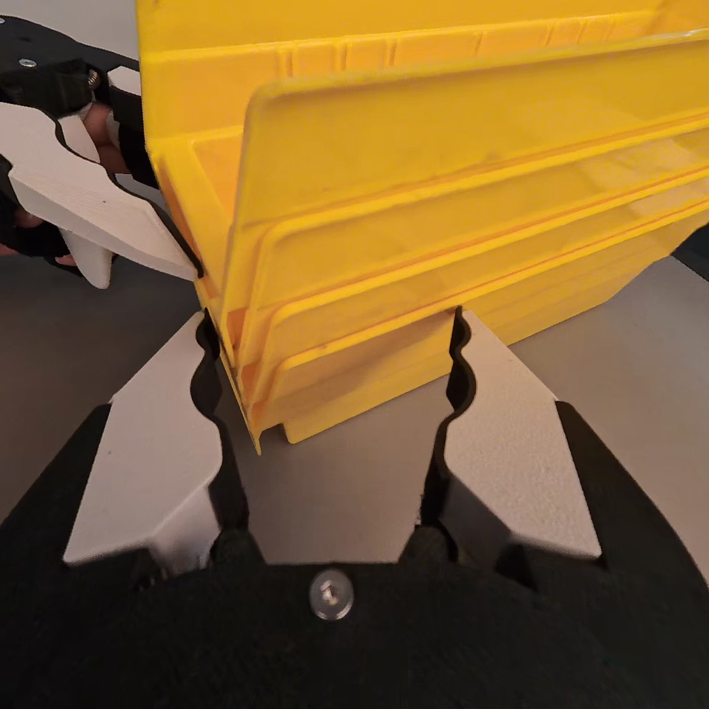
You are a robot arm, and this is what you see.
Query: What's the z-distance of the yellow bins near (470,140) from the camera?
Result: I'd say 3.3 inches.
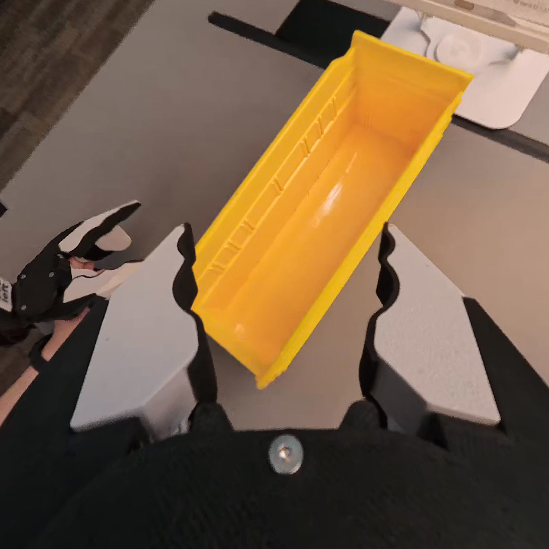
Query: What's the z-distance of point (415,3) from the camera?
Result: I'd say 10.6 inches.
